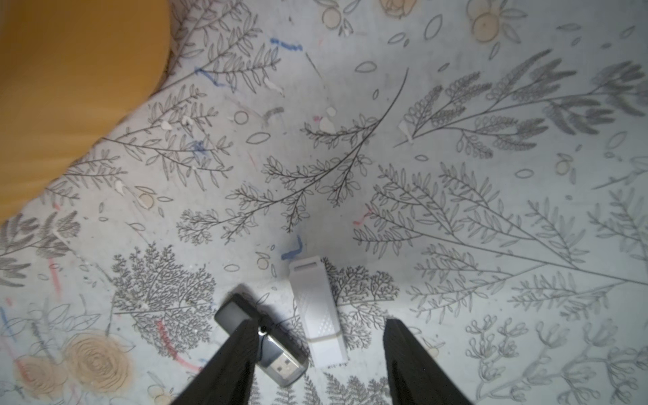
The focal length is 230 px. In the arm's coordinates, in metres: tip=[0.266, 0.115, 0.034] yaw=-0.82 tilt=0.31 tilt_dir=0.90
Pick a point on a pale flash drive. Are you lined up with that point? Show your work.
Pale flash drive: at (320, 300)
Going straight down, the gripper lands at: (323, 309)
Gap right in the picture ≈ -0.002 m
Gap up in the picture ≈ 0.006 m
Picture right, in the arm's axes = (cos(yaw), sin(yaw)) = (cos(-0.82), sin(-0.82)) = (0.682, -0.731)
Picture up, in the arm's axes = (-sin(yaw), cos(yaw)) = (0.731, 0.682)
Move = gap right × picture right + gap up × picture up = -0.002 × (0.682, -0.731) + 0.006 × (0.731, 0.682) = (0.003, 0.006) m
Goal = tip + move = (0.266, 0.115) + (0.003, 0.006) = (0.269, 0.121) m
Length of the move = √(0.003² + 0.006²) = 0.007 m
Lined up (within 0.02 m)? 0.007 < 0.02, so yes
